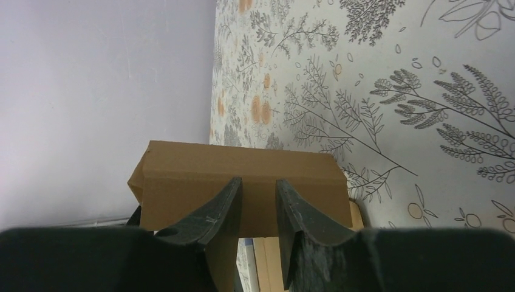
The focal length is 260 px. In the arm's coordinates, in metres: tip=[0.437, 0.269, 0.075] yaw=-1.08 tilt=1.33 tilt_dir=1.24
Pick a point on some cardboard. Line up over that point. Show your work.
Cardboard: at (184, 170)
Going straight down, the gripper lands at: (332, 175)
Offset right in the picture ~ -0.016 m
Offset up in the picture ~ 0.006 m
Picture right, in the arm's axes = (cos(yaw), sin(yaw)) = (cos(-1.08), sin(-1.08)) = (0.471, -0.882)
Picture up, in the arm's axes = (-sin(yaw), cos(yaw)) = (0.882, 0.471)
Move = offset right * picture right + offset up * picture up = -0.016 * (0.471, -0.882) + 0.006 * (0.882, 0.471) = (-0.002, 0.017) m
New position = tip + move = (0.437, 0.269) + (-0.002, 0.017) = (0.435, 0.286) m
Length of the move = sqrt((-0.002)**2 + 0.017**2) = 0.017 m
Lined up to begin with (within 0.02 m)? 0.017 < 0.02, so yes
